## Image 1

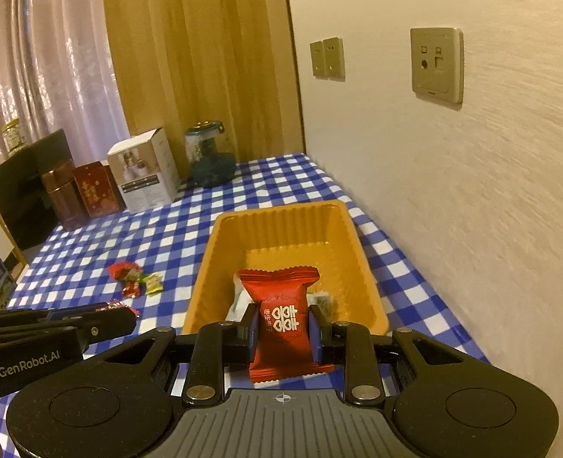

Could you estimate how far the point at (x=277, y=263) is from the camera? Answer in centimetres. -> approximately 45.2 centimeters
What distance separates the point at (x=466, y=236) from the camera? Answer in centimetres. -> approximately 27.7 centimeters
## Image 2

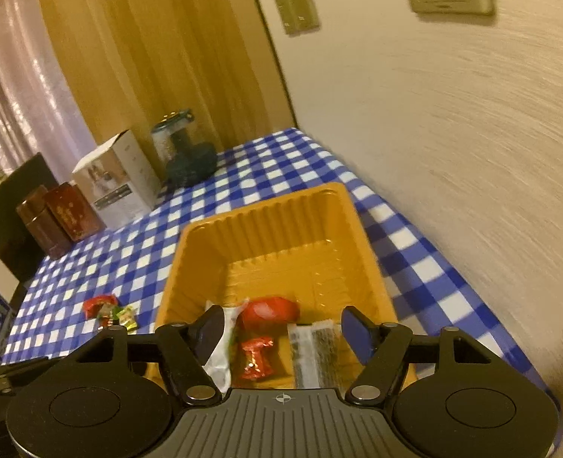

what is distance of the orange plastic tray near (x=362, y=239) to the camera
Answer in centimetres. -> approximately 25.2 centimeters
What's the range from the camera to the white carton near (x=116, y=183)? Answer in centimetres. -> approximately 53.9 centimeters
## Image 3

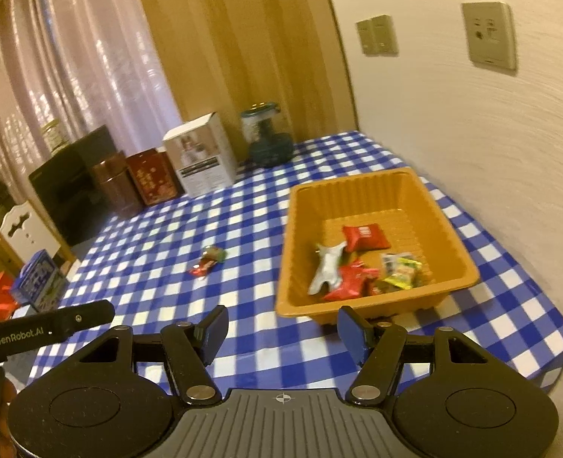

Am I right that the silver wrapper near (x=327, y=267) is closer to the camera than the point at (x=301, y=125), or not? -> yes
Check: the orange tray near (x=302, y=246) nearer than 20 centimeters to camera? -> no
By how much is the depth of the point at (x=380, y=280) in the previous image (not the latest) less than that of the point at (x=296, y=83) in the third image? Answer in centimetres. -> 53.3 centimeters
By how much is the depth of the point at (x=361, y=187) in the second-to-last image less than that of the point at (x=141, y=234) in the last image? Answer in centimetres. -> 23.5 centimeters
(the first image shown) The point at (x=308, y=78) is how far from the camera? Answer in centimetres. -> approximately 66.8 centimeters
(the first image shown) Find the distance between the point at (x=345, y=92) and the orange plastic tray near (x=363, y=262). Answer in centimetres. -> approximately 35.0 centimeters
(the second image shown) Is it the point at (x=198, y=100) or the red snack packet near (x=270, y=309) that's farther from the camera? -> the point at (x=198, y=100)
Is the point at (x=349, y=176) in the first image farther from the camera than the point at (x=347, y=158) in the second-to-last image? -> yes
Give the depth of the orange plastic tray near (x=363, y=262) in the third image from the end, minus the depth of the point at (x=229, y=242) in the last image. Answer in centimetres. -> -19.3 centimeters
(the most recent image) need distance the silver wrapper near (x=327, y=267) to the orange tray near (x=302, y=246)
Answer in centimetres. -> approximately 4.5 centimeters
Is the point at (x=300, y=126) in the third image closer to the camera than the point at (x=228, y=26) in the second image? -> no
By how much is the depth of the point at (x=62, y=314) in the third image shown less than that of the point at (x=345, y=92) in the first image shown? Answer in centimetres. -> 35.8 centimeters
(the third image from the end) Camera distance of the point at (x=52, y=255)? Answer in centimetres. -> approximately 57.5 centimeters
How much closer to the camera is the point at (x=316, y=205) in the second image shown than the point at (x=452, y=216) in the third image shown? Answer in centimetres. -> 6.3 centimeters
